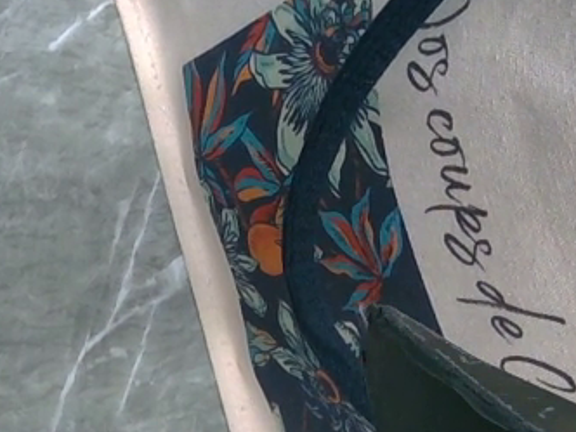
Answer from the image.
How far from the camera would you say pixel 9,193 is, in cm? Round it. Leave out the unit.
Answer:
31
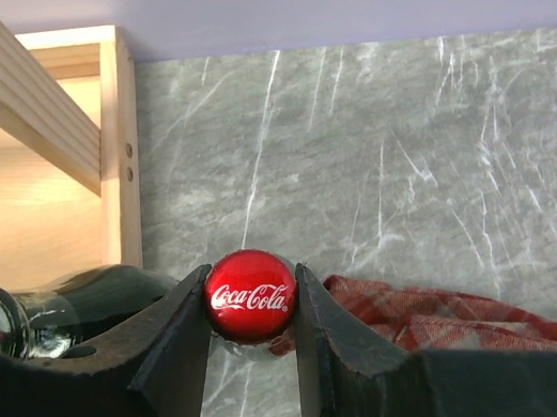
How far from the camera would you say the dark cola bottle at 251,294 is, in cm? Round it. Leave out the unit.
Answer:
12
